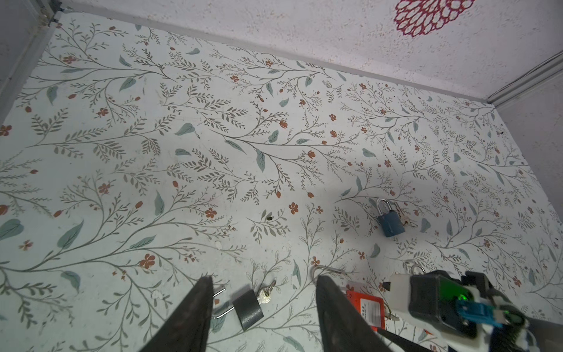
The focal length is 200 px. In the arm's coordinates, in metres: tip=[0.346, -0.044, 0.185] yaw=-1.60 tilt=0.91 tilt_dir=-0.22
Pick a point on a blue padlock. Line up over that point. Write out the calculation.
Blue padlock: pixel (390, 222)
Where the gripper would land: (228, 276)
Error right in the picture: about 0.267 m
Error up in the picture: about 0.074 m
Picture right, in the arm's axes = (cos(yaw), sin(yaw)) = (cos(-1.60), sin(-1.60)) = (-0.029, -1.000)
Picture up, in the arm's axes = (-sin(yaw), cos(yaw)) = (1.000, -0.029)
Move = error right * picture right + error up * picture up = 0.267 * (-0.029, -1.000) + 0.074 * (1.000, -0.029) = (0.066, -0.269) m
New position = tip + move = (0.346, -0.044) + (0.066, -0.269) = (0.412, -0.313) m
Length of the move = sqrt(0.066^2 + (-0.269)^2) = 0.277 m
Lined up already (within 0.02 m)? 0.277 >= 0.02, so no
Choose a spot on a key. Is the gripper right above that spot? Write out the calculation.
Key: pixel (264, 296)
Where the gripper would land: (228, 276)
Error right in the picture: about 0.048 m
Error up in the picture: about -0.023 m
Picture right, in the arm's axes = (cos(yaw), sin(yaw)) = (cos(-1.60), sin(-1.60)) = (-0.029, -1.000)
Picture up, in the arm's axes = (-sin(yaw), cos(yaw)) = (1.000, -0.029)
Move = error right * picture right + error up * picture up = 0.048 * (-0.029, -1.000) + (-0.023) * (1.000, -0.029) = (-0.024, -0.047) m
New position = tip + move = (0.346, -0.044) + (-0.024, -0.047) = (0.322, -0.091) m
Length of the move = sqrt((-0.024)^2 + (-0.047)^2) = 0.053 m
Lined up (within 0.02 m)? 0.053 >= 0.02, so no
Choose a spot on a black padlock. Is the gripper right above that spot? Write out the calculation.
Black padlock: pixel (248, 309)
Where the gripper would land: (228, 276)
Error right in the picture: about 0.025 m
Error up in the picture: about -0.033 m
Picture right, in the arm's axes = (cos(yaw), sin(yaw)) = (cos(-1.60), sin(-1.60)) = (-0.029, -1.000)
Picture up, in the arm's axes = (-sin(yaw), cos(yaw)) = (1.000, -0.029)
Move = error right * picture right + error up * picture up = 0.025 * (-0.029, -1.000) + (-0.033) * (1.000, -0.029) = (-0.034, -0.024) m
New position = tip + move = (0.346, -0.044) + (-0.034, -0.024) = (0.312, -0.068) m
Length of the move = sqrt((-0.034)^2 + (-0.024)^2) = 0.042 m
Lined up (within 0.02 m)? 0.042 >= 0.02, so no
